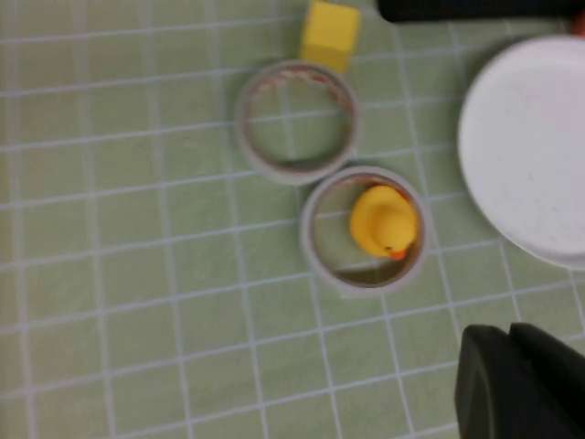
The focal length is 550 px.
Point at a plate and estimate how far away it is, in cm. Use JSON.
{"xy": [530, 155], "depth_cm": 43.5}
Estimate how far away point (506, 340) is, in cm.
10.2
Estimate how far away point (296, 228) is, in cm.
40.3
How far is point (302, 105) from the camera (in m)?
0.427
